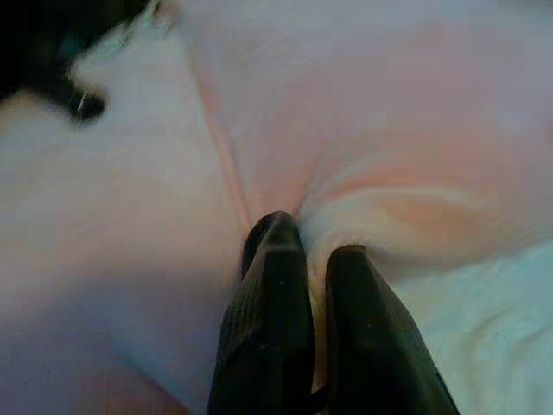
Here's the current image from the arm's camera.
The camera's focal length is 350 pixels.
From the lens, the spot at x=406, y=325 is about 65 millimetres away.
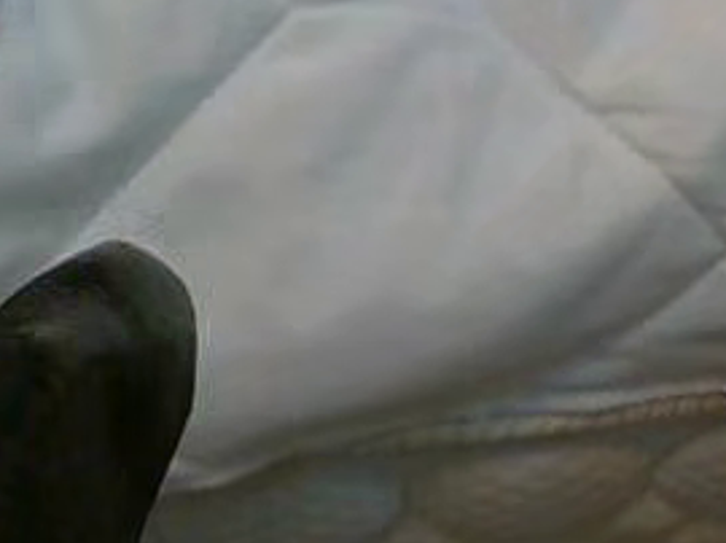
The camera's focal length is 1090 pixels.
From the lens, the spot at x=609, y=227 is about 230 millimetres away.
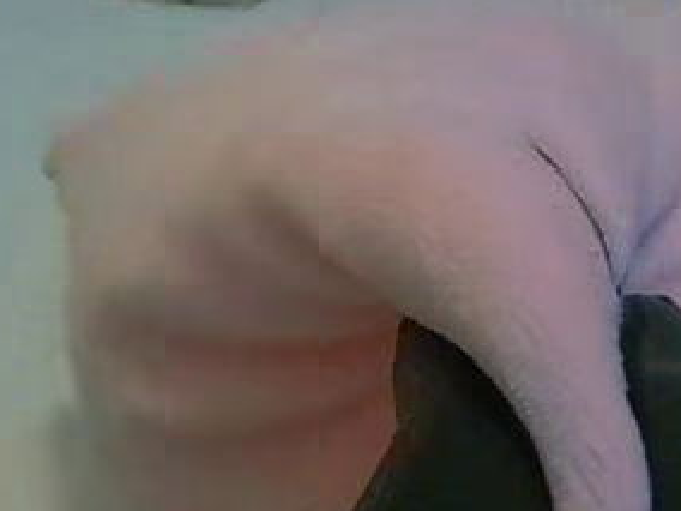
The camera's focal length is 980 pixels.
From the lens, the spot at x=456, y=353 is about 71 millimetres away.
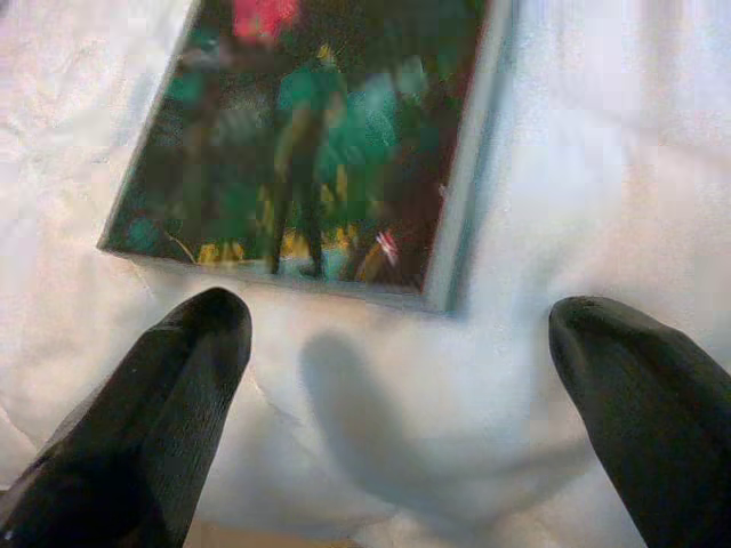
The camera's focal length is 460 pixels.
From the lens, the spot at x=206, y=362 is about 76 millimetres away.
